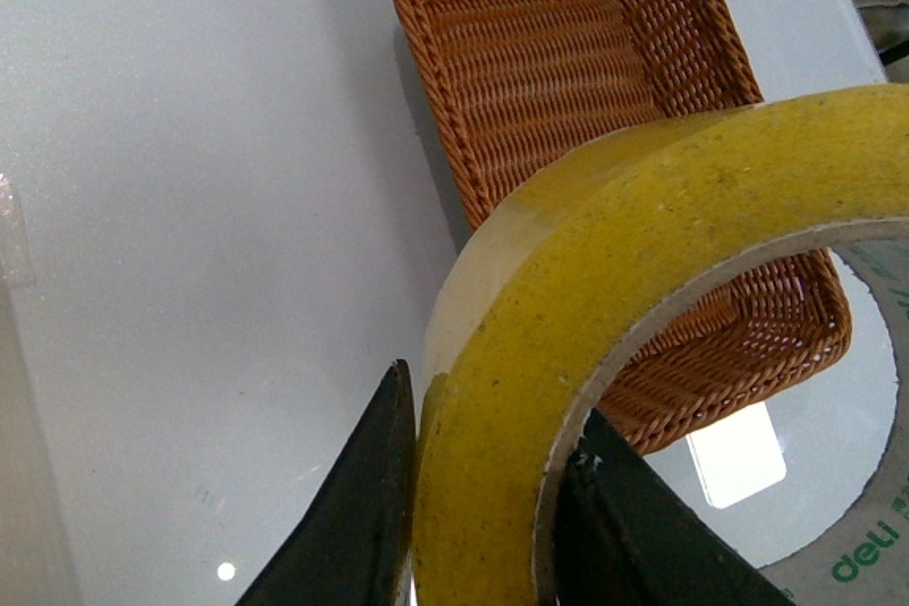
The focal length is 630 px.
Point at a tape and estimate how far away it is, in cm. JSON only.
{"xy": [539, 306], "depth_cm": 7.3}
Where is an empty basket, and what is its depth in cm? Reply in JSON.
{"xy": [539, 37], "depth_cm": 44.3}
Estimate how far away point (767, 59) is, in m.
0.53
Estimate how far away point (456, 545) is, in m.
0.08
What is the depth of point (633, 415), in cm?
34.5
